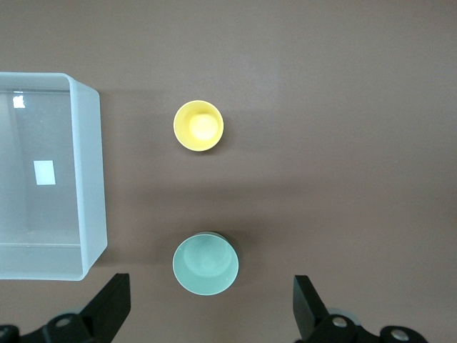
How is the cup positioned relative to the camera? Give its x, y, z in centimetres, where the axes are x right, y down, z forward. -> (-5.8, -8.7, 50.4)
